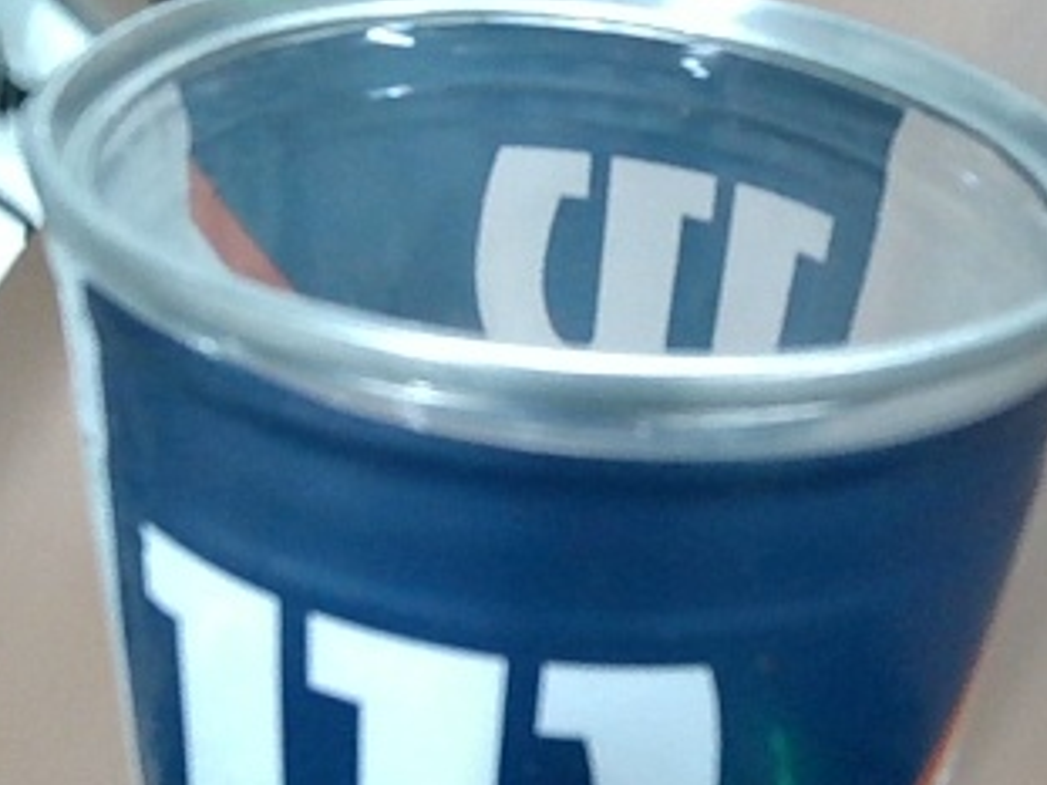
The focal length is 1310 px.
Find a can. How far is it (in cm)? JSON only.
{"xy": [536, 665], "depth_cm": 7.6}
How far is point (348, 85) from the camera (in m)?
0.126
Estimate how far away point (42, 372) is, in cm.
43.8
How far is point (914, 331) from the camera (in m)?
0.122
